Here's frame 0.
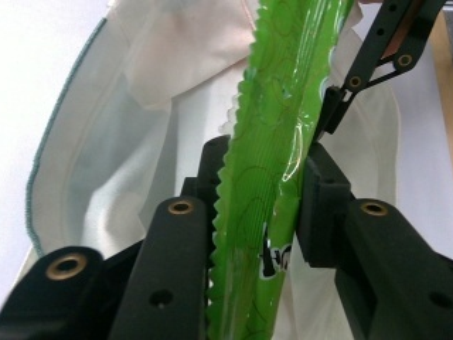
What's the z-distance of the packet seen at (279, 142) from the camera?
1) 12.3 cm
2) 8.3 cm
2)
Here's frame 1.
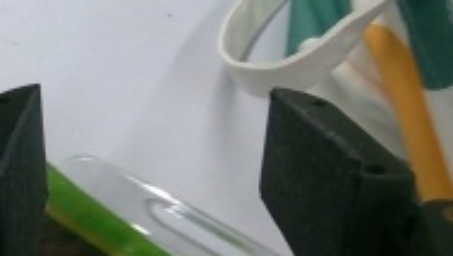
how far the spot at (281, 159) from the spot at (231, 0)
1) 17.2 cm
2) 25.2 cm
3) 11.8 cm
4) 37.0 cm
2)
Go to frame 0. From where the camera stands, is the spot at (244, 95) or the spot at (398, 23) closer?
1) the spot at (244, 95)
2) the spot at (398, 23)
1)
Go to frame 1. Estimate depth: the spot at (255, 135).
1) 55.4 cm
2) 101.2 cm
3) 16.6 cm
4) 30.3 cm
4)
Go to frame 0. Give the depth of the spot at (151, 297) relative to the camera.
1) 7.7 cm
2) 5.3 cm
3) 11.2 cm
2)
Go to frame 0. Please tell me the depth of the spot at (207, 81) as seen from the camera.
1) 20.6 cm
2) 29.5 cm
2)
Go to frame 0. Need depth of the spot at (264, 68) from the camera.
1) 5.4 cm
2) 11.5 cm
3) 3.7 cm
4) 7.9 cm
4)
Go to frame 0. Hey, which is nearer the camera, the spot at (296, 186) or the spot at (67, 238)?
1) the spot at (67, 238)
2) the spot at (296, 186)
2)
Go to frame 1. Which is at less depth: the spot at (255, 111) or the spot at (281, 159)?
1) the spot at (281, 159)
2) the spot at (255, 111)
1)
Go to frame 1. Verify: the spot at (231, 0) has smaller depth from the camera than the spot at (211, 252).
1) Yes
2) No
2)
